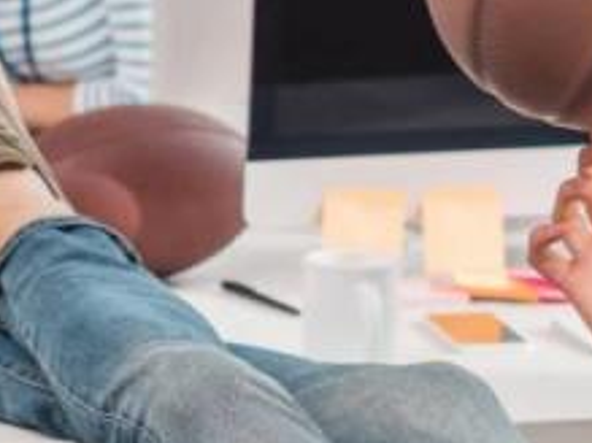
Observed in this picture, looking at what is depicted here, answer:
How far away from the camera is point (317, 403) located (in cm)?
207

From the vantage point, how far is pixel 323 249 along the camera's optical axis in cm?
244

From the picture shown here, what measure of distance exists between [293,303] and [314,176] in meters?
0.11

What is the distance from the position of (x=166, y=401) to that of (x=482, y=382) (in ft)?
0.80

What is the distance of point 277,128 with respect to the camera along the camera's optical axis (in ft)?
7.96

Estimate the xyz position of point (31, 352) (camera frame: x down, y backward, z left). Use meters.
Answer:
(0.09, -2.10, 0.18)

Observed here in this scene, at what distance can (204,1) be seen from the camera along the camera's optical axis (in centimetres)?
248

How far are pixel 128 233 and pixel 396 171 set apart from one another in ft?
0.74

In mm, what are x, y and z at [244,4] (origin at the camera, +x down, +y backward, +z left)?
(-173, -2465, 41)

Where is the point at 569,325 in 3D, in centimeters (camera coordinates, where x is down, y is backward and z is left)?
(8, -234, -20)

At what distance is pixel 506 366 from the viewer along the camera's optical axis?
2.24 metres

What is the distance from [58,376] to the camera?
6.71 ft

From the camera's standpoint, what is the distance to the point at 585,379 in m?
2.20

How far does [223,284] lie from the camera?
96.9 inches

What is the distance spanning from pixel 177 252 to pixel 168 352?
1.38 ft

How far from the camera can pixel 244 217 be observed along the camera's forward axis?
2446 mm
